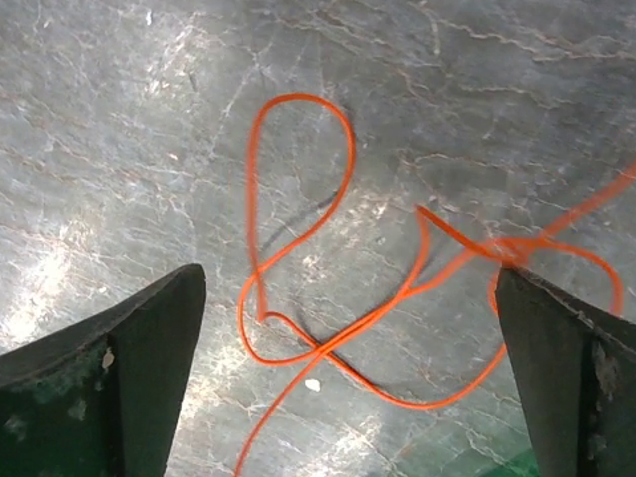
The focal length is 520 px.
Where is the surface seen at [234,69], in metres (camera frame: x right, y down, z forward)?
(-0.028, -0.056, 0.173)

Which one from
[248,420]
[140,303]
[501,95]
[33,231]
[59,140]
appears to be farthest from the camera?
[248,420]

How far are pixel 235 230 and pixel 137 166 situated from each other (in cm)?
4.3

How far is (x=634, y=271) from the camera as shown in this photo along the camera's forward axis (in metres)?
0.177

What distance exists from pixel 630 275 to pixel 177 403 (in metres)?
0.155

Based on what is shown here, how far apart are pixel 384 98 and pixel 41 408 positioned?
0.129 m

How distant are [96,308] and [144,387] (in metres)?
0.136

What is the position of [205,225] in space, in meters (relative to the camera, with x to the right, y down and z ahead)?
(-0.043, -0.005, 0.203)

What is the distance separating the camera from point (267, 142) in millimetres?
183

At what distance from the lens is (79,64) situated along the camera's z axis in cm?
18.4

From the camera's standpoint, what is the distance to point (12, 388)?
0.241 ft

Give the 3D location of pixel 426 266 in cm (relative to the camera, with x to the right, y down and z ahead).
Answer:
(4.1, 1.0, 19.2)

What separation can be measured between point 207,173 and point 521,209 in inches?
4.44

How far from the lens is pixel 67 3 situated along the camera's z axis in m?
0.174

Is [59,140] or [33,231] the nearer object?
[59,140]

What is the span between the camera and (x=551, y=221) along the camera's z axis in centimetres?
17.5

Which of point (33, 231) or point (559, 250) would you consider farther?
point (33, 231)

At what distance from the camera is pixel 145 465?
0.113 metres

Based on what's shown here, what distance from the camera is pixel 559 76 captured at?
15.3 cm

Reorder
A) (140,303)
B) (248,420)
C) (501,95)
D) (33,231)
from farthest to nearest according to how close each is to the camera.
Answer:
(248,420), (33,231), (501,95), (140,303)

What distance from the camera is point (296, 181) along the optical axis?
0.187m

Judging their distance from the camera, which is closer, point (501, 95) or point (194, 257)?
point (501, 95)

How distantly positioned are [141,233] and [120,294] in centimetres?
3.4
